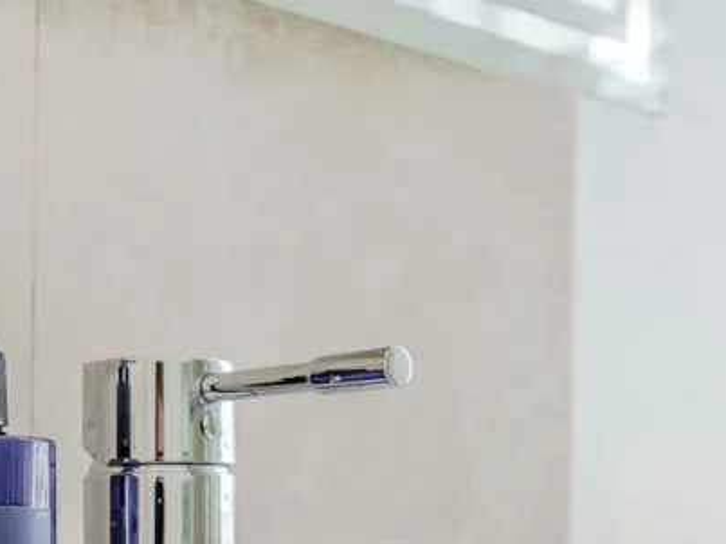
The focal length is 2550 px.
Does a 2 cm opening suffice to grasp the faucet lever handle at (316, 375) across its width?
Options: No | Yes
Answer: Yes
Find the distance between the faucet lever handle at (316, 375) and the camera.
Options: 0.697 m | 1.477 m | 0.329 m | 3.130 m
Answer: 0.697 m
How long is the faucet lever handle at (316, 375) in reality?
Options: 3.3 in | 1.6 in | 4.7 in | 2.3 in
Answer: 2.3 in
